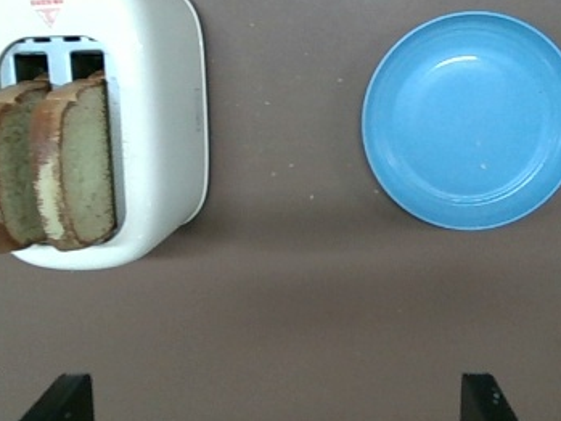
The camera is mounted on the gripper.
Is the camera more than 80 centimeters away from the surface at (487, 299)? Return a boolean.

false

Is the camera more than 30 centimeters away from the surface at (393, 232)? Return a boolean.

true

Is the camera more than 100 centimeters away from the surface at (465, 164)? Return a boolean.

false

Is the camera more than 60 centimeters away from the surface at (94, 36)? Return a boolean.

false

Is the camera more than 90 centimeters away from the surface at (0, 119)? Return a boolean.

false

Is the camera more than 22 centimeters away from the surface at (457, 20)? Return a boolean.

true

